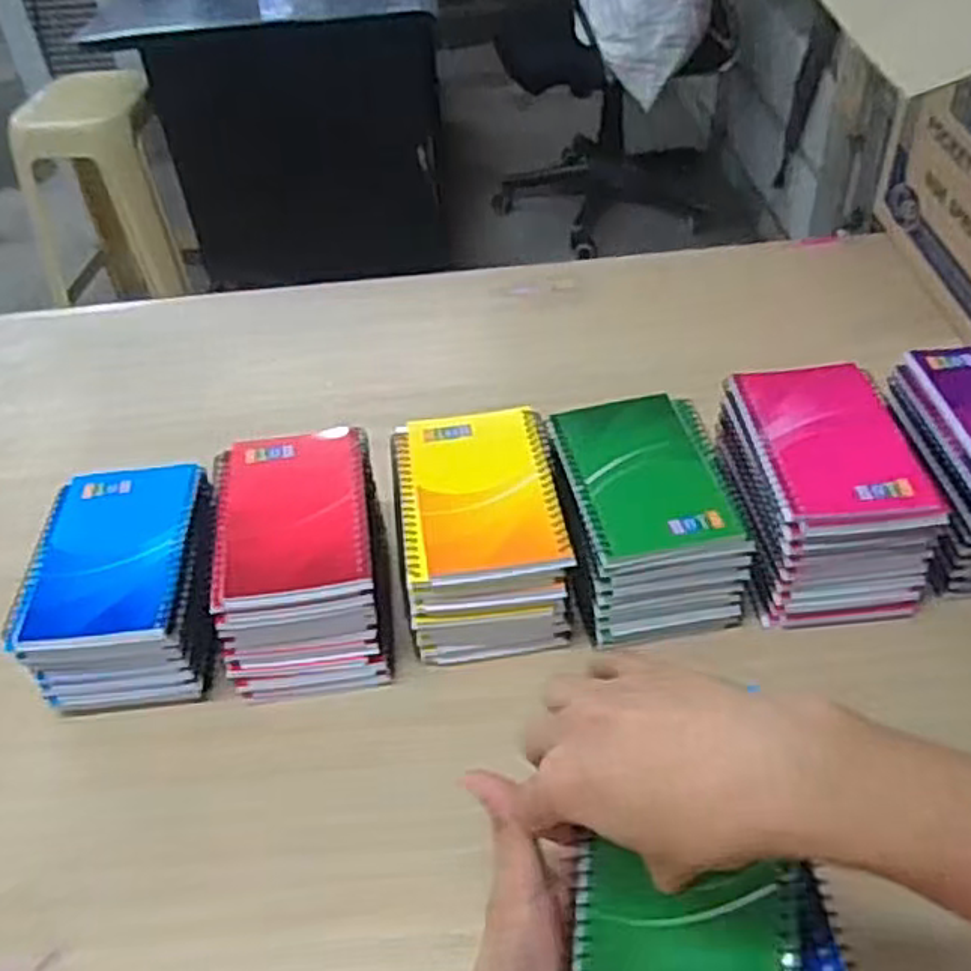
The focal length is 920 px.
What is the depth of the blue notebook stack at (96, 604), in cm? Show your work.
Edges: (113, 470), (112, 710)
Physical size ≈ 14.4 cm
Size in the image = √((113 − 112)² + (710 − 470)²) = 240 px
Depth = focal length × physical size / size in the image = 920 × 14.4 / 240 = 55.2 cm
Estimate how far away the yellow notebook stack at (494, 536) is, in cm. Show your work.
Edges: (481, 413), (481, 661)
Physical size ≈ 15.3 cm
Size in the image = 661 − 413 = 248 px
Depth = focal length × physical size / size in the image = 920 × 15.3 / 248 = 56.8 cm
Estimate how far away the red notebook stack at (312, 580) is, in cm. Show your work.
Edges: (300, 434), (300, 695)
Physical size ≈ 15.9 cm
Size in the image = 695 − 434 = 261 px
Depth = focal length × physical size / size in the image = 920 × 15.9 / 261 = 56.0 cm
